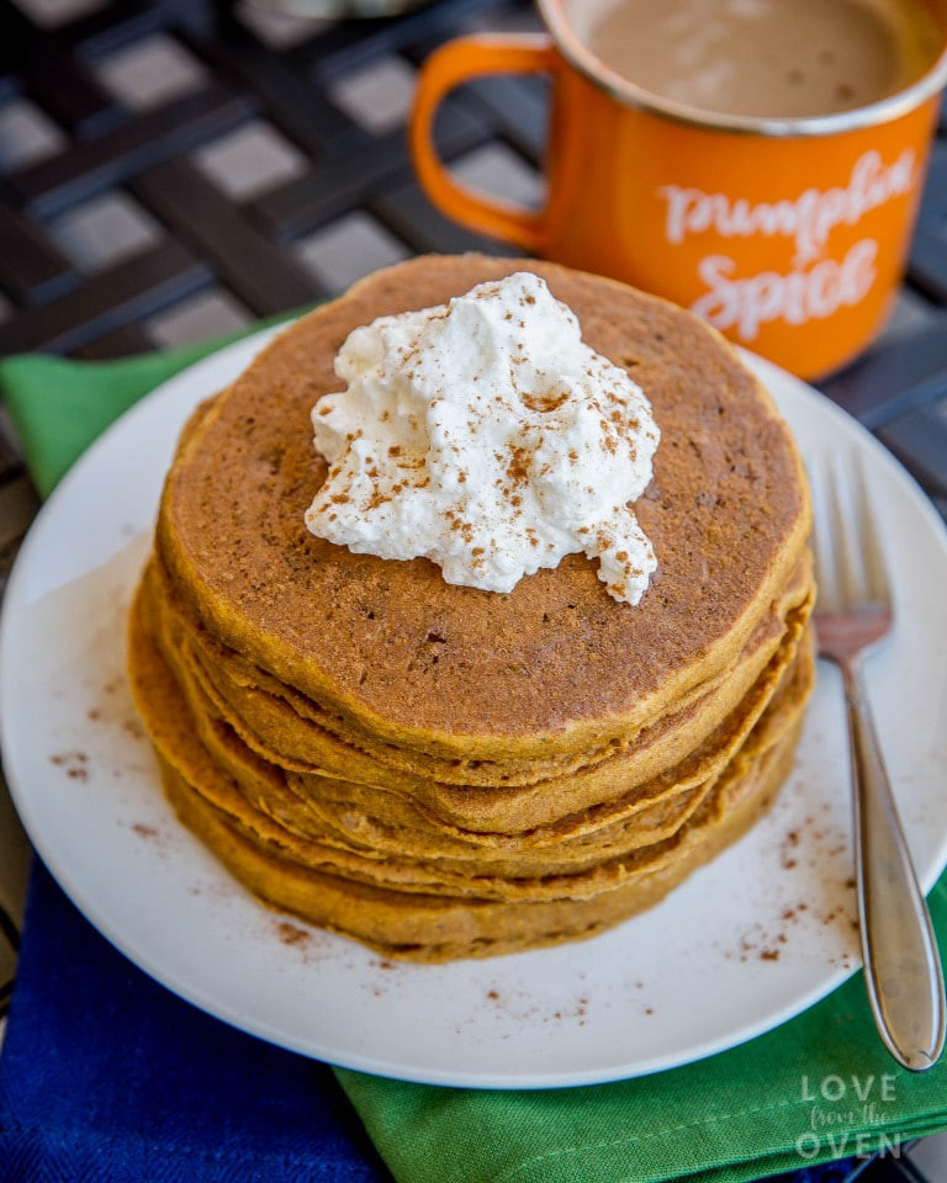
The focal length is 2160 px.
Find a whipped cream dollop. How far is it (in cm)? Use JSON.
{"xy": [486, 444], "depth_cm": 44.1}
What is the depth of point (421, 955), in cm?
46.1
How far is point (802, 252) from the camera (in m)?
0.548
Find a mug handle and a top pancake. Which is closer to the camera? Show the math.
Mug handle: at (426, 107), depth ≈ 57.2 cm
Top pancake: at (477, 635), depth ≈ 43.6 cm
Comparison: 43.6 < 57.2
Closer to the camera: top pancake
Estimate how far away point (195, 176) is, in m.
0.642
